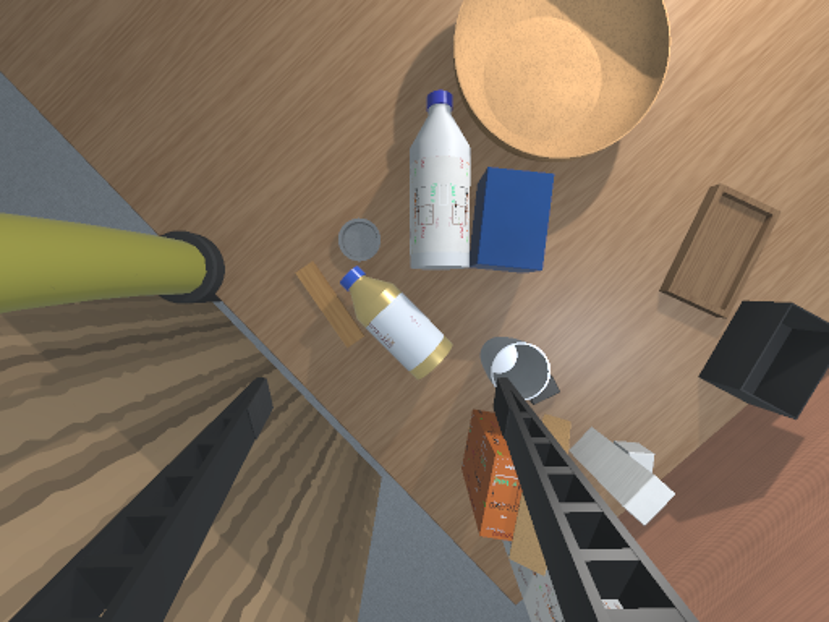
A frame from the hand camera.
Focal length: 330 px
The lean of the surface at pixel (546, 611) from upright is 0 degrees.
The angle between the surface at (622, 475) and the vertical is 0 degrees.
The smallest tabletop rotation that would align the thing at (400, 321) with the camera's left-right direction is 46 degrees.
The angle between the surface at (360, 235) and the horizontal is 0 degrees.
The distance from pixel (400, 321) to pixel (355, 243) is 12.5 cm.
